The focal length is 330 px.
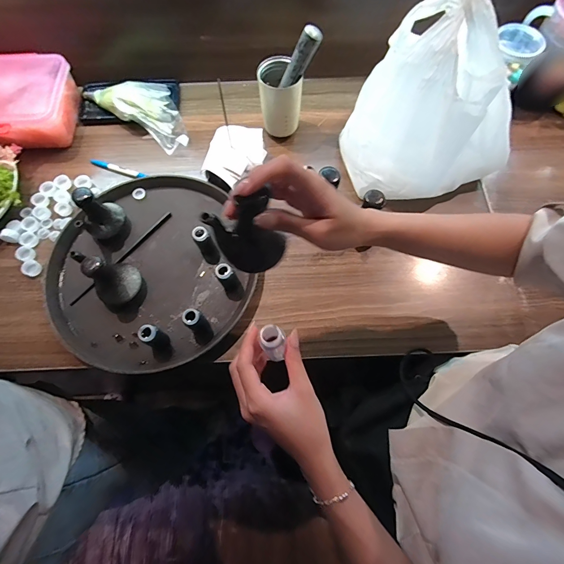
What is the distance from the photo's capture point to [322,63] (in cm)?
66.5

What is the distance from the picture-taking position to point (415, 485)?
0.377m

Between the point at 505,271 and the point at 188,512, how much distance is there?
127.7 centimetres

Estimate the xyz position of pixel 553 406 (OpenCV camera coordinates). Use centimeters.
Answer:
(19.4, 8.9, 23.5)

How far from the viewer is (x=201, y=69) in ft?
2.266

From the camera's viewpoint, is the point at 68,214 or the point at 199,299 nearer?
the point at 199,299

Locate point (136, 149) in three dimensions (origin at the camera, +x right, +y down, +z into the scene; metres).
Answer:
(-0.286, -0.261, 0.649)

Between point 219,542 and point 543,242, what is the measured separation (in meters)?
1.271

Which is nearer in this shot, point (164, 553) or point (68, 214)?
point (68, 214)

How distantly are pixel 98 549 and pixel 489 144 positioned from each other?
1582 millimetres

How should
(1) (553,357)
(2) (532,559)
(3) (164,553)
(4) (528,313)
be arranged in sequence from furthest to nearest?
(3) (164,553)
(4) (528,313)
(1) (553,357)
(2) (532,559)

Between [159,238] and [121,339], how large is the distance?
18.2 cm

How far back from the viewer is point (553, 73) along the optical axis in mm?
614

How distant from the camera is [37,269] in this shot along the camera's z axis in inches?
22.00

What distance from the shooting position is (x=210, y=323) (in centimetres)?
52.7

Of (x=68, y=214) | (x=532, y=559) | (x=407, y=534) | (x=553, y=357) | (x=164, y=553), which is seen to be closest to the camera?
(x=532, y=559)

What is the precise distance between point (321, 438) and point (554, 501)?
0.178m

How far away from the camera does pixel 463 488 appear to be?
0.267 metres

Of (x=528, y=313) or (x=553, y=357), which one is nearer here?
(x=553, y=357)

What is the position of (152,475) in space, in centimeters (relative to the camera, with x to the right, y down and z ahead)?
(-37.8, 56.5, 96.0)

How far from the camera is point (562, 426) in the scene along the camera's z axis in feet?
0.734

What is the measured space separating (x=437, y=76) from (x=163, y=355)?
540mm

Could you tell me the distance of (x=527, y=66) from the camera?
2.006 ft
